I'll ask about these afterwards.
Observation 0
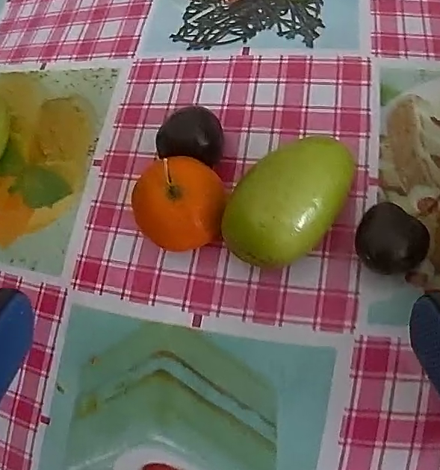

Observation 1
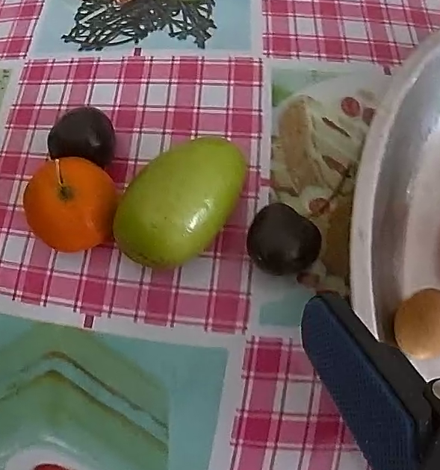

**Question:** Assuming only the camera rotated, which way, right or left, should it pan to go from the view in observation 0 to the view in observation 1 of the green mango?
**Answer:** right

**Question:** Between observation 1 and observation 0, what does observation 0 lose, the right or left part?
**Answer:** right

